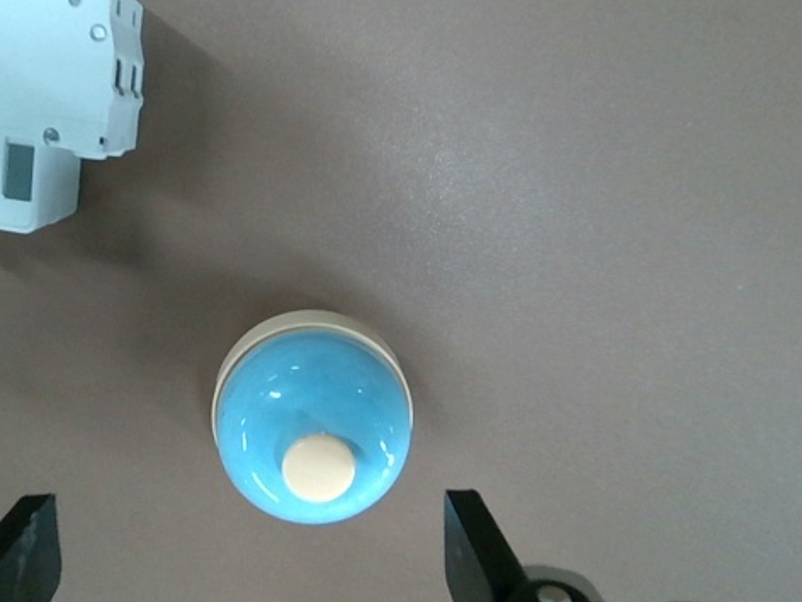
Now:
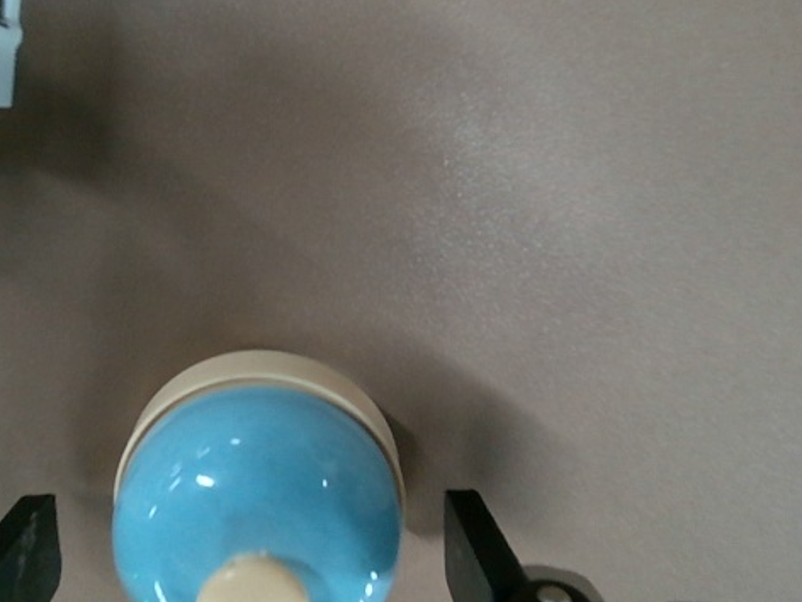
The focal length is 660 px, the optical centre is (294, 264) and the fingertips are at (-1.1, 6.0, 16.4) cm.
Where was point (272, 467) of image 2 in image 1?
[326, 380]
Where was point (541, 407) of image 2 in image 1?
[502, 345]
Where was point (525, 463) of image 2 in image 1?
[491, 385]
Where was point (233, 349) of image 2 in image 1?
[292, 309]
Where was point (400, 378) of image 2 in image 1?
[403, 325]
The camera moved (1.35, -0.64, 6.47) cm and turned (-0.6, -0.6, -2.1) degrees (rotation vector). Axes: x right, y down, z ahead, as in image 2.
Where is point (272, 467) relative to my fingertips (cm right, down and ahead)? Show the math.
In image 1: (326, 380)
Lens distortion: small
With the camera's turn undone = (326, 380) rotated by (0.6, 0.6, 2.1) degrees = (329, 374)
Shift in y = 374 - 467 = -93 px
Pixels from centre = 374 - 264 = 110 px
Depth = (focal length · move down - pixels from centre · move ahead) / shift = (660 · (-0.64) - 110 · 6.47) / (-93) = (-422.4 - 711.7) / (-93) = -1134.1 / (-93) = 12.2 cm
Right of the camera = (x - centre x) · depth / focal length = (272 - 294) · 12.2 / 660 = -0.4 cm
Down from the camera = (y - centre y) · depth / focal length = (467 - 264) · 12.2 / 660 = 3.8 cm
Offset = (right, down, depth) - fingertips = (-0.4, 3.8, 12.2) - (-1.1, 6.0, 16.4) = (0.7, -2.2, -4.2) cm
Is that point where the fingertips would close? no
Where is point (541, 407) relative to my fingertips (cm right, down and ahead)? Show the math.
In image 1: (502, 345)
Lens distortion: small
With the camera's turn undone = (502, 345) rotated by (0.6, 0.6, 2.1) degrees = (506, 346)
Shift in y = 346 - 407 = -61 px
Pixels from centre = 346 - 264 = 82 px
Depth = (focal length · move down - pixels from centre · move ahead) / shift = (660 · (-0.64) - 82 · 6.47) / (-61) = (-422.4 - 530.54) / (-61) = -952.94 / (-61) = 15.6 cm
Right of the camera = (x - centre x) · depth / focal length = (541 - 294) · 15.6 / 660 = 5.8 cm
Down from the camera = (y - centre y) · depth / focal length = (407 - 264) · 15.6 / 660 = 3.4 cm
Offset = (right, down, depth) - fingertips = (5.8, 3.4, 15.6) - (-1.1, 6.0, 16.4) = (6.9, -2.6, -0.8) cm
Is that point where the fingertips would close? no
